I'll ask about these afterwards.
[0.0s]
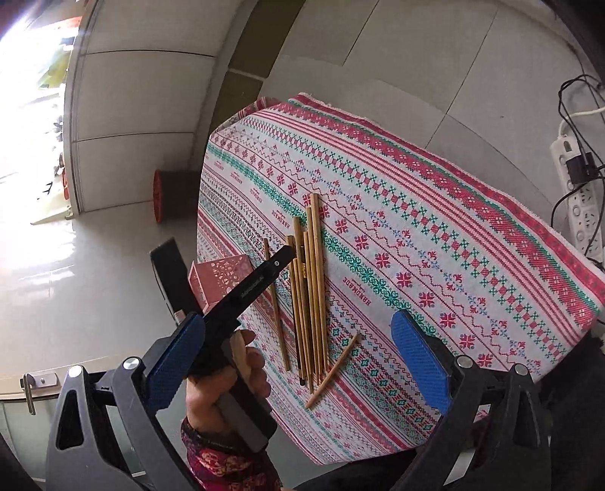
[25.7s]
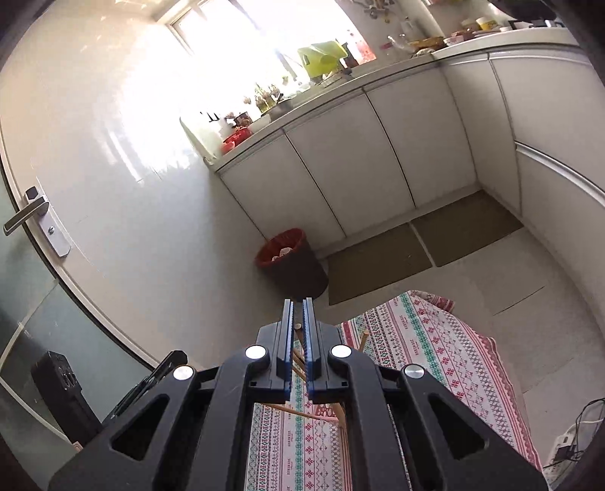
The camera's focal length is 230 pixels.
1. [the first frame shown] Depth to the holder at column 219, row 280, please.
14.1 inches
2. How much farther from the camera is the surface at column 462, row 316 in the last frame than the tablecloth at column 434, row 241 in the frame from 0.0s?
17.8 inches
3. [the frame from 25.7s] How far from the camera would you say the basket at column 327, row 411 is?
13.9 inches
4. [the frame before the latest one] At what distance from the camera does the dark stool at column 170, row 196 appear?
34.4 inches
